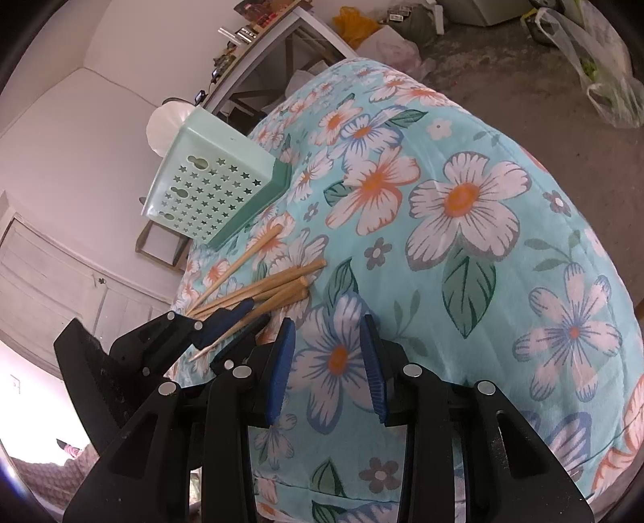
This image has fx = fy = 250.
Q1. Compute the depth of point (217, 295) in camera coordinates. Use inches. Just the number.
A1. 10.4

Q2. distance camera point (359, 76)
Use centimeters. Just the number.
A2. 25.5

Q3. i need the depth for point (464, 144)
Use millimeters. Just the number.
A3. 113

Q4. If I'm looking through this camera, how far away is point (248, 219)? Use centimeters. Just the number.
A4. 30.5

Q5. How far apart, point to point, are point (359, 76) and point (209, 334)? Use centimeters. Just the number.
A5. 33.8

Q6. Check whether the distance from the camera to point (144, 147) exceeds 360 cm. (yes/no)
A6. no

